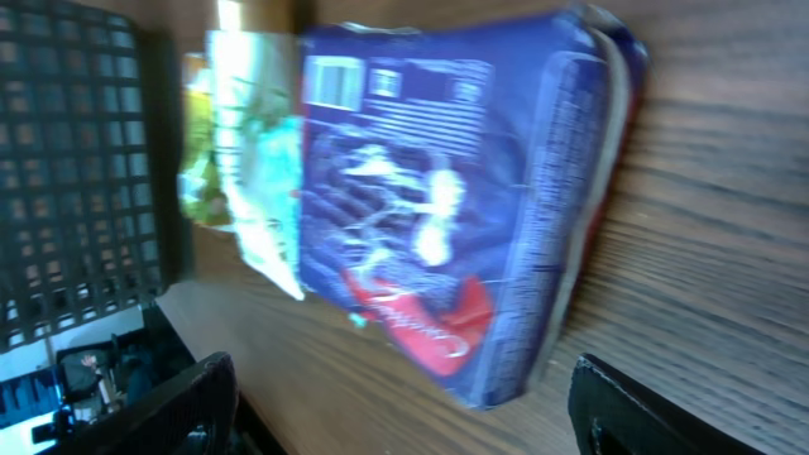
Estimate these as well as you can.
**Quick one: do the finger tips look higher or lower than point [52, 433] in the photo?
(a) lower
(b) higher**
b

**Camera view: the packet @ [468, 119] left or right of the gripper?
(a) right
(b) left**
a

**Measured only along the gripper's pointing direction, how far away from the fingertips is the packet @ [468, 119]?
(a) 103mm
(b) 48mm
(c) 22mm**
b

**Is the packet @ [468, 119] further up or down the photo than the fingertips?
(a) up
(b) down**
a

